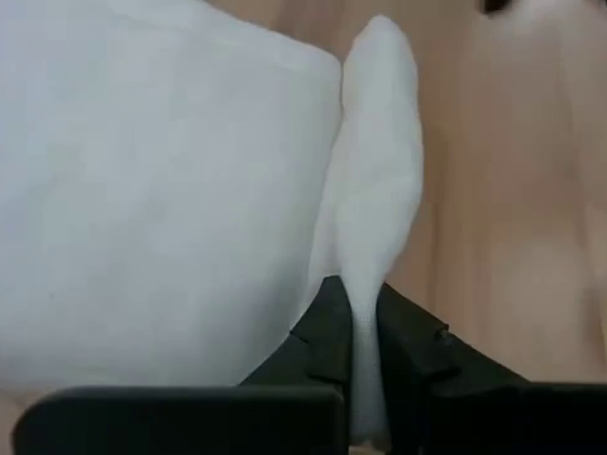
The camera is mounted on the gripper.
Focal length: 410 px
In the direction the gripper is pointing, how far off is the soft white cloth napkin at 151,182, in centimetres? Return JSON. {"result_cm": 0.8}
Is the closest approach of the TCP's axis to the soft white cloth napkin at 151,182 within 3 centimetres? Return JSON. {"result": false}
